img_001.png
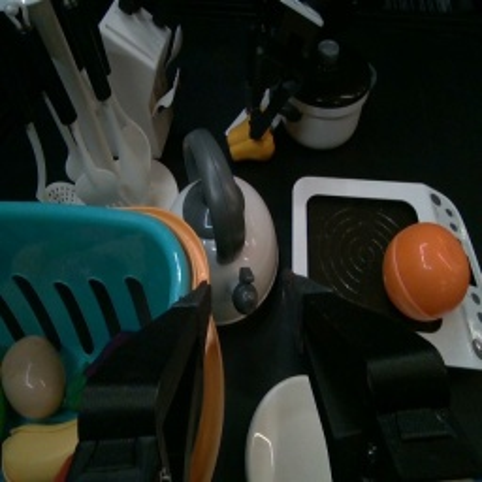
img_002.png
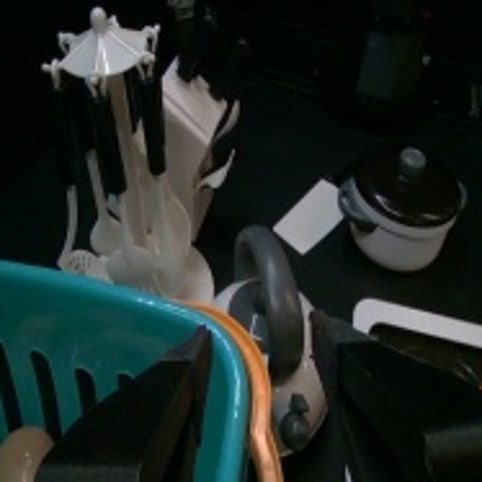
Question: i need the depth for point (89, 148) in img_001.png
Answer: 25.0 cm.

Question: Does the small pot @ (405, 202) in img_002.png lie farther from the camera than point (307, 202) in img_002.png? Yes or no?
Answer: No.

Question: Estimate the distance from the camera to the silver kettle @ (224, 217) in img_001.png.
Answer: 20.8 cm.

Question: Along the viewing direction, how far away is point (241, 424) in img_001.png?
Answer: 23.1 cm.

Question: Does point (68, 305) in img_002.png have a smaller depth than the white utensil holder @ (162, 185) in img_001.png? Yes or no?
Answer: Yes.

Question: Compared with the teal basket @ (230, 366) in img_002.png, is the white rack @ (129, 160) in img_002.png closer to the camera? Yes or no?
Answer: No.

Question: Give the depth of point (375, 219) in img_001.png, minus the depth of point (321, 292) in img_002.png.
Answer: -9.5 cm.

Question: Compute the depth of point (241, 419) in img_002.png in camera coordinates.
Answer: 19.2 cm.

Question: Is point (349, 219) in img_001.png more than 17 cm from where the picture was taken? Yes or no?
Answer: Yes.

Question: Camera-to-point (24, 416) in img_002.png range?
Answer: 28.4 cm.

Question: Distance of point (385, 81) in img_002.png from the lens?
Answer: 56.8 cm.

